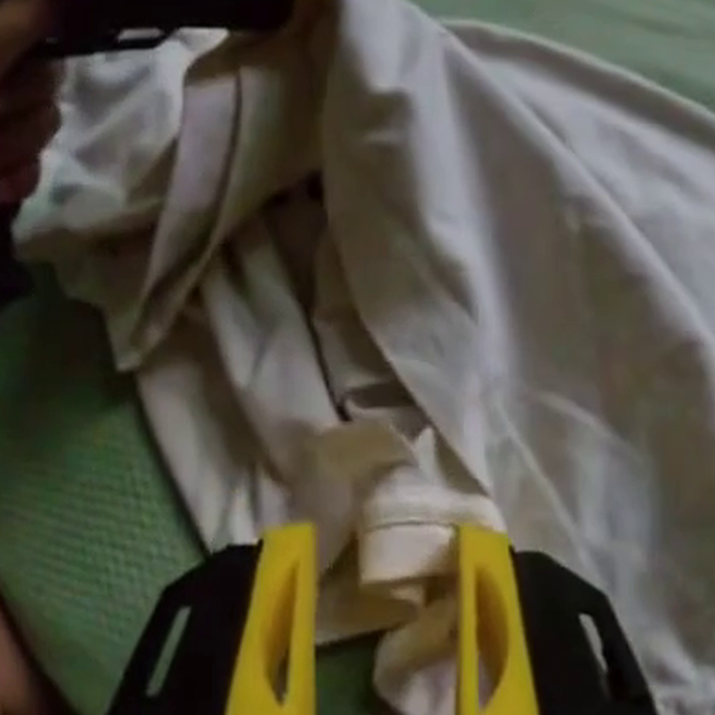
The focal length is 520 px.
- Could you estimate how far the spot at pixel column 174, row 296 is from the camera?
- From the viewpoint of this photo, the spot at pixel column 174, row 296 is 27.8 cm away.
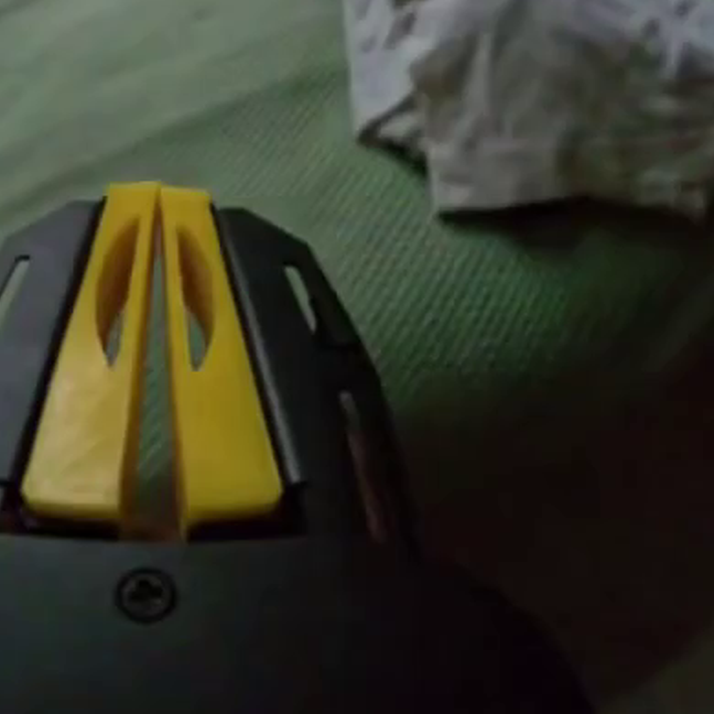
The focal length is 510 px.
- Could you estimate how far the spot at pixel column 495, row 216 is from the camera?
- From the viewpoint of this photo, the spot at pixel column 495, row 216 is 32.2 cm away.
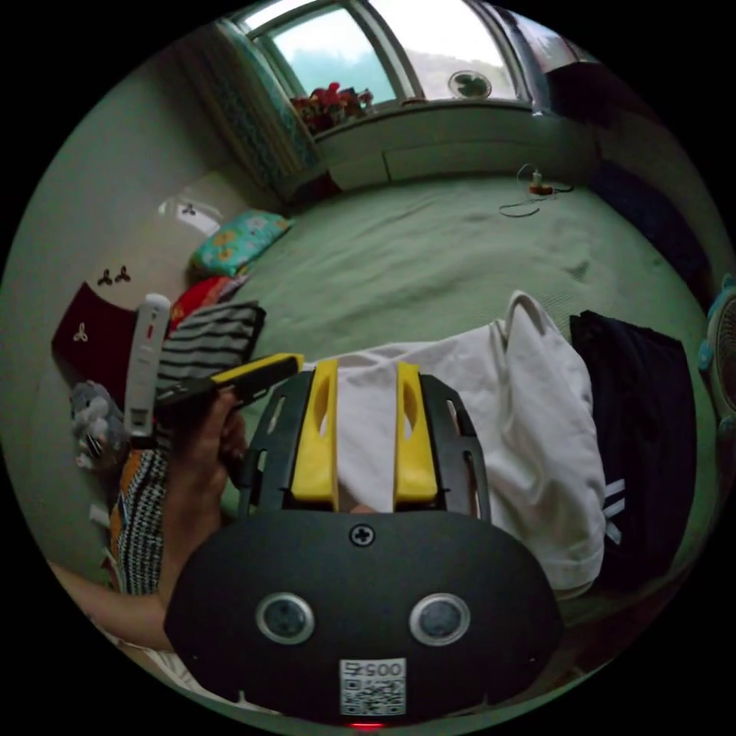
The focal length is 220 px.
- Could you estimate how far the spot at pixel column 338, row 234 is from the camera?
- From the viewpoint of this photo, the spot at pixel column 338, row 234 is 79.6 cm away.
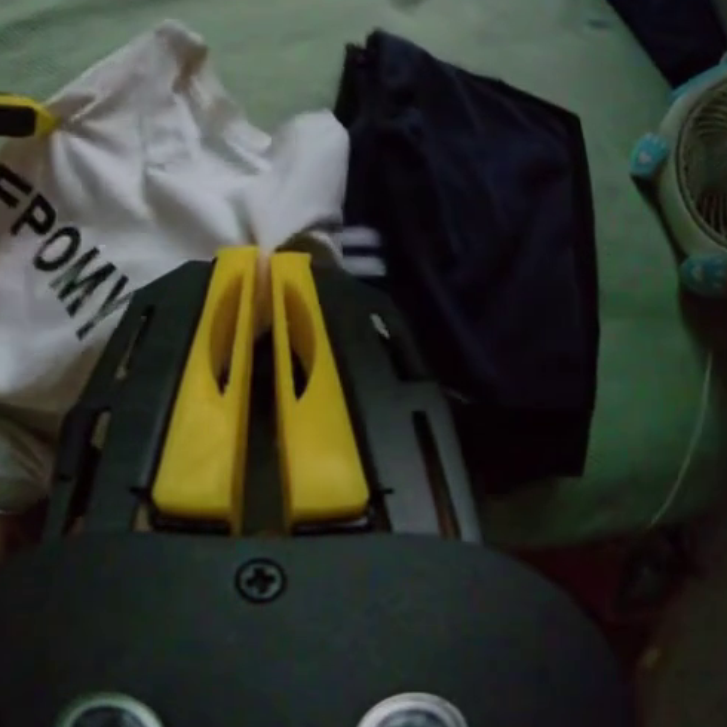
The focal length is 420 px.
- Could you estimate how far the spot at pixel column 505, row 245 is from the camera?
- From the viewpoint of this photo, the spot at pixel column 505, row 245 is 37.2 cm away.
